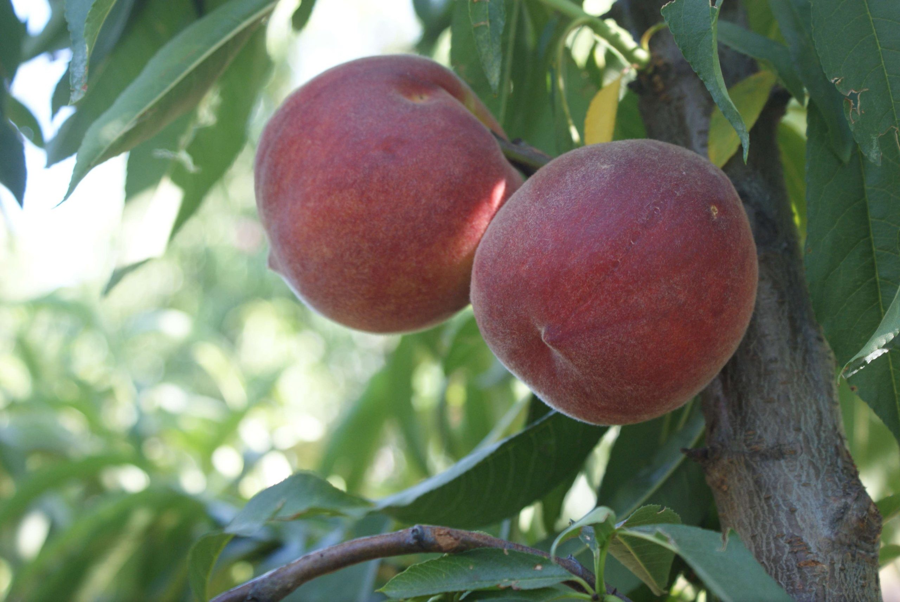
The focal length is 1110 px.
> From the camera's point of view, which is nearer: the peach at (617,280) or the yellow leaf at (747,109)? Answer in a sentence.
Depth-wise, of the peach at (617,280) and the yellow leaf at (747,109), the nearer is the peach.
> checking depth order, the point at (827,465) or the green leaf at (499,476) nearer the camera? Answer in a sentence.
Comparing how far the point at (827,465) and the green leaf at (499,476) are from the camera, the nearer is the point at (827,465).
> How far apart, point to point, are the peach at (617,280) and the green leaf at (499,476)? A rough figure will do. Answer in a sentence.
The peach at (617,280) and the green leaf at (499,476) are 99 millimeters apart.
